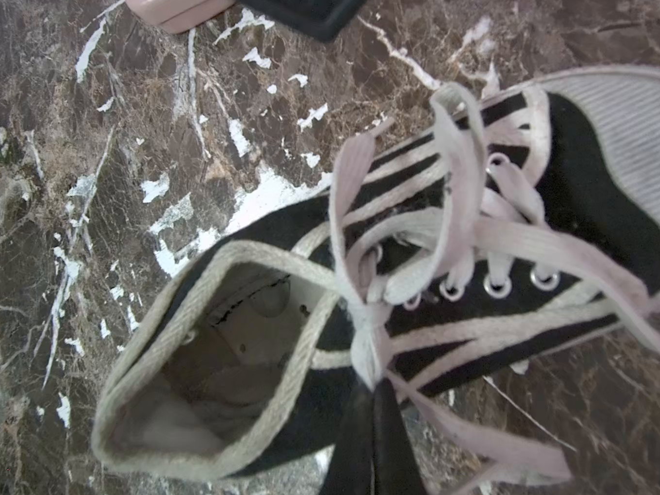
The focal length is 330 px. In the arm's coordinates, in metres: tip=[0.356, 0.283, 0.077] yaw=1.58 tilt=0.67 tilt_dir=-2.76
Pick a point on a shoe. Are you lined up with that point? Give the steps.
Shoe: at (582, 196)
Going straight down, the gripper lands at: (407, 344)
Gap right in the image ≈ 0.068 m
Gap up in the image ≈ 0.056 m
Image right, in the arm's axes = (cos(yaw), sin(yaw)) = (cos(1.58), sin(1.58)) = (-0.009, 1.000)
Image up, in the arm's axes = (-sin(yaw), cos(yaw)) = (-1.000, -0.009)
Move = gap right × image right + gap up × image up = 0.068 × (-0.009, 1.000) + 0.056 × (-1.000, -0.009) = (-0.057, 0.067) m
New position = tip + move = (0.356, 0.283) + (-0.057, 0.067) = (0.299, 0.350) m
Length of the move = √((-0.057)² + 0.067²) = 0.088 m
Lined up (within 0.02 m)? 0.088 ≥ 0.02, so no
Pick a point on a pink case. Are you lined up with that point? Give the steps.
Pink case: at (173, 1)
Going straight down, the gripper lands at: (407, 344)
Gap right in the image ≈ -0.135 m
Gap up in the image ≈ 0.183 m
Image right, in the arm's axes = (cos(yaw), sin(yaw)) = (cos(1.58), sin(1.58)) = (-0.009, 1.000)
Image up, in the arm's axes = (-sin(yaw), cos(yaw)) = (-1.000, -0.009)
Move = gap right × image right + gap up × image up = -0.135 × (-0.009, 1.000) + 0.183 × (-1.000, -0.009) = (-0.182, -0.137) m
New position = tip + move = (0.356, 0.283) + (-0.182, -0.137) = (0.174, 0.146) m
Length of the move = √((-0.182)² + (-0.137)²) = 0.228 m
Lined up (within 0.02 m)? 0.228 ≥ 0.02, so no
